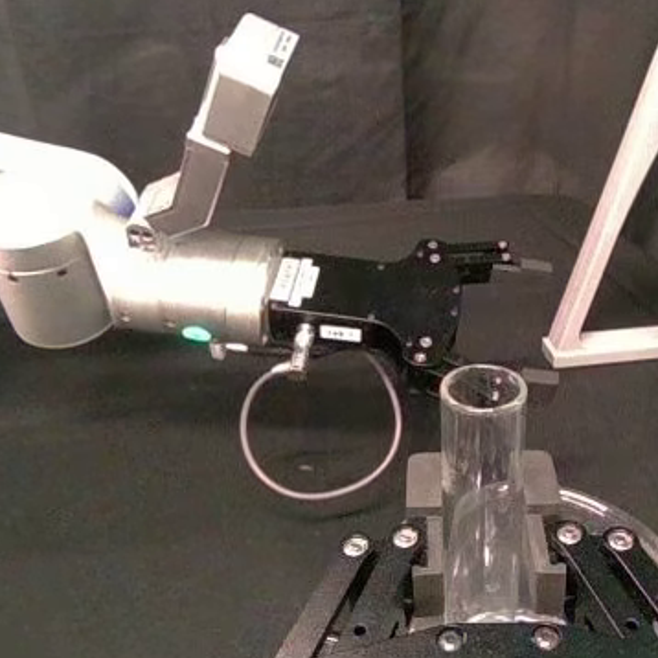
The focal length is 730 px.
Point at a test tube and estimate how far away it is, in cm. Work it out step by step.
Location: (482, 421)
Opposite edges: (443, 494), (522, 492)
Size in the image = √((522 - 443)² + (494 - 492)²) = 79 px
Real size ≈ 1.5 cm
Depth = focal length × real size / size in the image = 730 × 1.5 / 79 = 13.9 cm
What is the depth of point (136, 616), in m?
0.330
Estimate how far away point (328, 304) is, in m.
0.367
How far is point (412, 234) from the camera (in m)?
0.746
